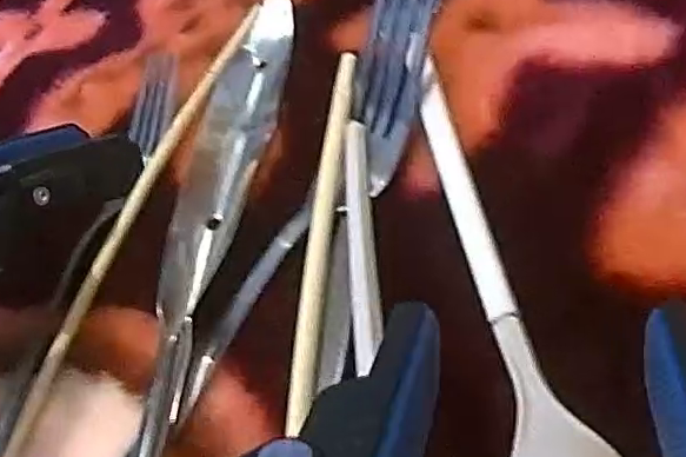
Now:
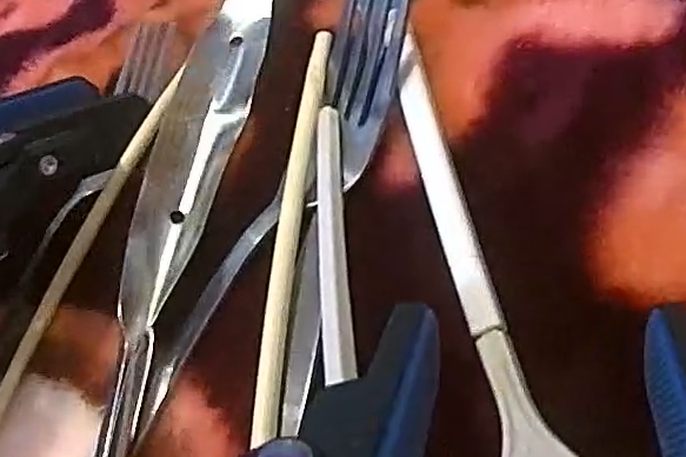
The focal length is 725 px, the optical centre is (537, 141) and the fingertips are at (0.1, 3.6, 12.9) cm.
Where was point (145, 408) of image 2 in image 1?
[184, 396]
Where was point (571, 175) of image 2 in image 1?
[576, 183]
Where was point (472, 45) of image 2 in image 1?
[485, 66]
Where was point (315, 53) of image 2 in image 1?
[341, 73]
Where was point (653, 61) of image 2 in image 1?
[650, 81]
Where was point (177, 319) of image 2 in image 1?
[214, 315]
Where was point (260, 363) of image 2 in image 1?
[295, 351]
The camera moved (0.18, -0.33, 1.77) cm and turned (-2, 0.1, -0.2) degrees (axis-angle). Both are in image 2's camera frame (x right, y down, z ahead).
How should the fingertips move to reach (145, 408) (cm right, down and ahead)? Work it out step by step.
Same point in image 1: (184, 396)
Lens distortion: too large to triangulate
Depth by eye ≈ 13.7 cm
Right of the camera ≈ -8.8 cm
Down from the camera ≈ 6.0 cm
From the fingertips = (right, down, depth) - fingertips = (-8.8, 6.0, 13.7) - (0.1, 3.6, 12.9) = (-8.9, 2.4, 0.8) cm
Would the fingertips close on that exact spot? no
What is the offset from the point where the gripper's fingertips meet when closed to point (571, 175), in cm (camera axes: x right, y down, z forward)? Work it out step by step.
Same point in image 1: (576, 183)
Lens distortion: small
With the camera's turn undone = (576, 183) rotated by (2, -0.1, 0.2) degrees = (575, 158)
Disparity in y = 158 - 175 = -17 px
Pixels from centre = 158 - 141 = 17 px
Depth = (focal length · move down - pixels from centre · move ahead) / disparity = (725 · (-0.33) - 17 · 1.77) / (-17) = (-239.25 - 30.09) / (-17) = -269.34 / (-17) = 15.8 cm
Right of the camera = (x - centre x) · depth / focal length = (571 - 537) · 15.8 / 725 = 0.7 cm
Down from the camera = (y - centre y) · depth / focal length = (175 - 141) · 15.8 / 725 = 0.7 cm
From the fingertips = (right, down, depth) - fingertips = (0.7, 0.7, 15.8) - (0.1, 3.6, 12.9) = (0.6, -2.9, 2.9) cm
Would the fingertips close on that exact spot? no
